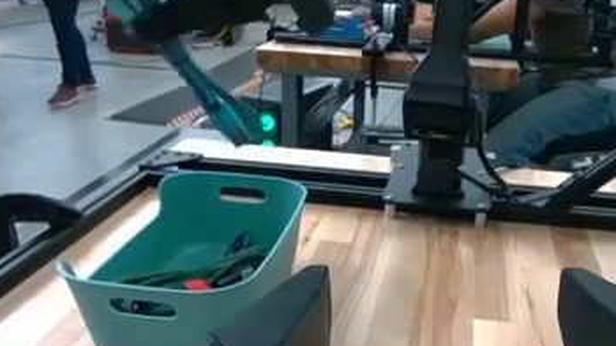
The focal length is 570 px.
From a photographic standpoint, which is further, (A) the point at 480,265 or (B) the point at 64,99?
(B) the point at 64,99

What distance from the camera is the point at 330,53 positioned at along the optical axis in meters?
1.66

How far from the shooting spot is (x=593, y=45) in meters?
1.36

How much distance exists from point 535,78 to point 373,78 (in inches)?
17.99

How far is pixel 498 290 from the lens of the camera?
1.672 ft

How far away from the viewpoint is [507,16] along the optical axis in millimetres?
1402

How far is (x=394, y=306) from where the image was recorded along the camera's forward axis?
495 mm

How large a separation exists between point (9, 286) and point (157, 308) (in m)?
0.19

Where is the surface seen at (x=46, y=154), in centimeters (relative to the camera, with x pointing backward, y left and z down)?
(-325.0, 133.4, -9.1)

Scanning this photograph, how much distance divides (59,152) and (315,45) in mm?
2008

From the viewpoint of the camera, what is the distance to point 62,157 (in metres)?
3.19

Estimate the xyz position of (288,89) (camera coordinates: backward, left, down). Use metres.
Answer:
(-1.751, 0.050, -0.248)

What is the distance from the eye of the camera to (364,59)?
163.5 centimetres

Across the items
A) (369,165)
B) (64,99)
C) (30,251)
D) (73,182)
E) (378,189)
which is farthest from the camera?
(64,99)

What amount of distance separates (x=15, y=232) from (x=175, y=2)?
0.37 m

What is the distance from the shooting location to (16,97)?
4.20 metres

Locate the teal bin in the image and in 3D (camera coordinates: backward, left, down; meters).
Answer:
(186, 267), at (-0.560, 0.111, 0.089)

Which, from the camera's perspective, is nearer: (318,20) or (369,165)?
(318,20)
